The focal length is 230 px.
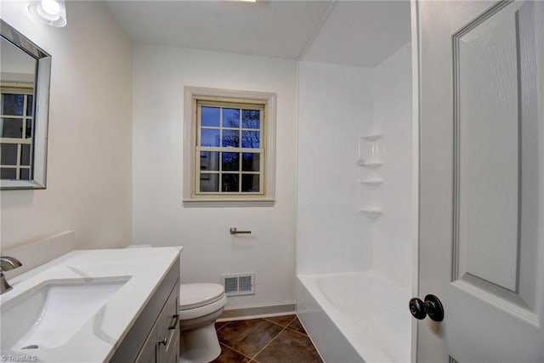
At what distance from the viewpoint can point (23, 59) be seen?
0.93 metres

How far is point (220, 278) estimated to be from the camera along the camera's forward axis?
2.14 m

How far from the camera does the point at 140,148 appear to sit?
2.03 metres

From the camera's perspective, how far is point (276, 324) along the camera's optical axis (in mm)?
2094

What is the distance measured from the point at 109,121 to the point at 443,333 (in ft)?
6.77

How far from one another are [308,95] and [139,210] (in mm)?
1880

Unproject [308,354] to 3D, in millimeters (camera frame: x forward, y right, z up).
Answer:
(1729, 274, -1280)

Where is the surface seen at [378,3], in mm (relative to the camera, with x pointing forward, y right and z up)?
(1510, 691, 1150)

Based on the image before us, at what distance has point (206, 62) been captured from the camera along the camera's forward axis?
7.00 feet

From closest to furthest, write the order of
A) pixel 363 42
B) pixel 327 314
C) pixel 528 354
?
pixel 528 354, pixel 327 314, pixel 363 42

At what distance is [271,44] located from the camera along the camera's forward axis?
6.65 feet

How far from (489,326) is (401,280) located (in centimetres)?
175

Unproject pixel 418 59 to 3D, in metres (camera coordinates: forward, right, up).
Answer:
(0.71, 0.45, 0.37)

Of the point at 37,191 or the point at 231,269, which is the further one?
the point at 231,269

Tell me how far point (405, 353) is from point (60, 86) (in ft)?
8.67

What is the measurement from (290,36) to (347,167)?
1293 mm

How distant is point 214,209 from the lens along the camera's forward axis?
2.15m

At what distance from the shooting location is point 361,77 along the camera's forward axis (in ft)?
7.78

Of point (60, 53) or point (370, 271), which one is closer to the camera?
point (60, 53)

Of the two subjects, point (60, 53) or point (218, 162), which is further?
point (218, 162)

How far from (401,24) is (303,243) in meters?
1.95

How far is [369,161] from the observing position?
7.70 ft

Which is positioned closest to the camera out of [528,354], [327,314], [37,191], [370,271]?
[528,354]
